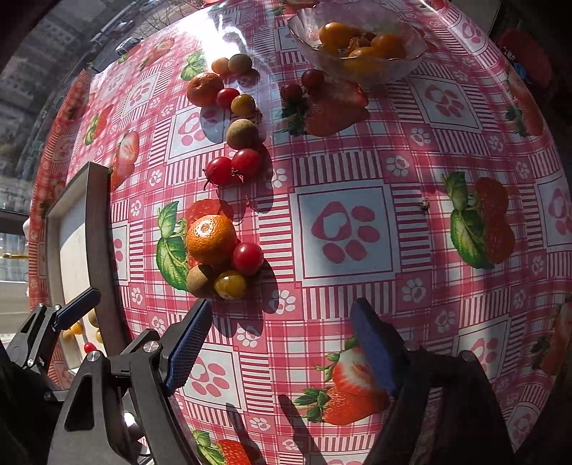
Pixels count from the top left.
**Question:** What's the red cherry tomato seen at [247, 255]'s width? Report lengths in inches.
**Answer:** 0.8 inches

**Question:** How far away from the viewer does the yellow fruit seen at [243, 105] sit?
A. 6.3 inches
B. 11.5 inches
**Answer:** A

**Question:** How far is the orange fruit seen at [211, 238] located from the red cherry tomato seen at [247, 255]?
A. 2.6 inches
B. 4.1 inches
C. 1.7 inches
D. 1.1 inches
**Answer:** D

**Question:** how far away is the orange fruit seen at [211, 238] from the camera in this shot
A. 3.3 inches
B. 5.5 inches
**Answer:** B

